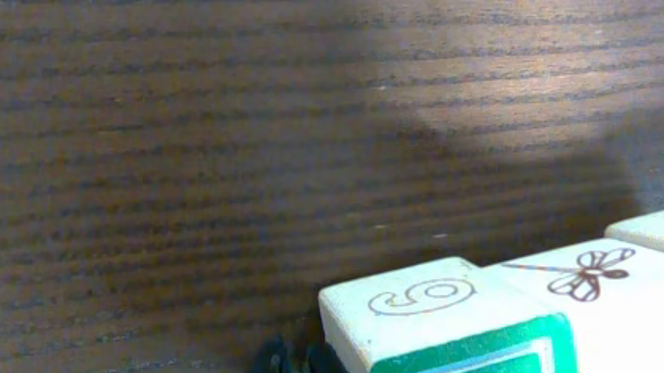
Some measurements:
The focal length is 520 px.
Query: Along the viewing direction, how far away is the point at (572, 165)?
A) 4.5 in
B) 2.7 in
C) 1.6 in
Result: A)
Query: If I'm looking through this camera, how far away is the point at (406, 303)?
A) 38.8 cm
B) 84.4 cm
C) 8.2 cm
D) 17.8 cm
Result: C)
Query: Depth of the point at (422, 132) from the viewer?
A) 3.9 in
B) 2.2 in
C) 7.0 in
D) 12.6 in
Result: A)
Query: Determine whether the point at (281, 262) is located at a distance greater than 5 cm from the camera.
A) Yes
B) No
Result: A)
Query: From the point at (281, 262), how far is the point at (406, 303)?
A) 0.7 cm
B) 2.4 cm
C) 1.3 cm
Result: B)
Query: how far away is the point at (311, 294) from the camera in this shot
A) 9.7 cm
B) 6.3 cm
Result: A)
